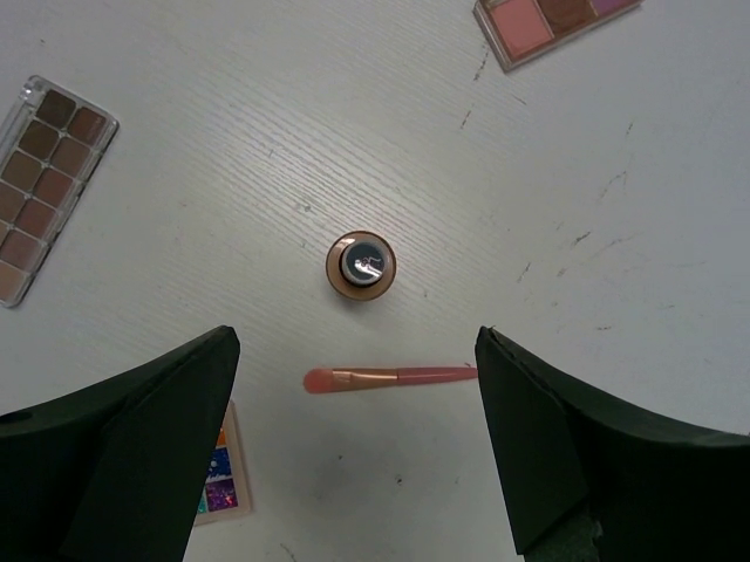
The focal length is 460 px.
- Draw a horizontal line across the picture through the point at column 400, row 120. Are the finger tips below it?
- yes
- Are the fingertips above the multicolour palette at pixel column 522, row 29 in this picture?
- no
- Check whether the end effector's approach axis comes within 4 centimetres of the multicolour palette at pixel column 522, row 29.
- no
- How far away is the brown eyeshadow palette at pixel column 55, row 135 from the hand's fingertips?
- about 24.7 centimetres
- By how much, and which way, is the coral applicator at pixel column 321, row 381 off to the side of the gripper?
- left by 2.7 centimetres
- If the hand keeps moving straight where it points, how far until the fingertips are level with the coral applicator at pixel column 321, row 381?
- about 5.3 centimetres
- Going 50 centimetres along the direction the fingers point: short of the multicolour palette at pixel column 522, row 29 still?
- no
